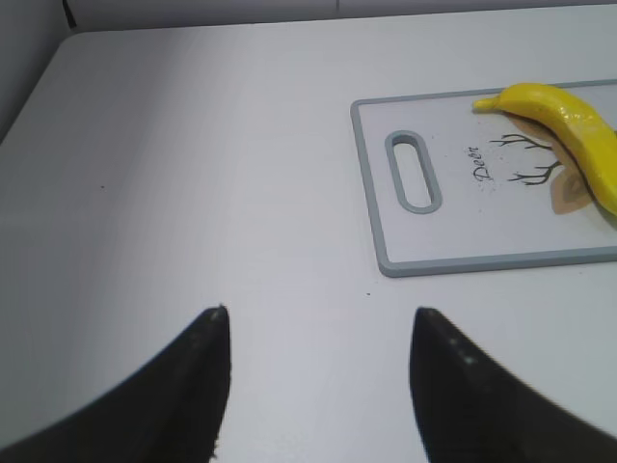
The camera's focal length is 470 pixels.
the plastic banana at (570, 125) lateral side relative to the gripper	Right
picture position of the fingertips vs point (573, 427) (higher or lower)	Higher
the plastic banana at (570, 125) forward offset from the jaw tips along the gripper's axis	0.35 metres
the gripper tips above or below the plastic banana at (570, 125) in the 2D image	Below
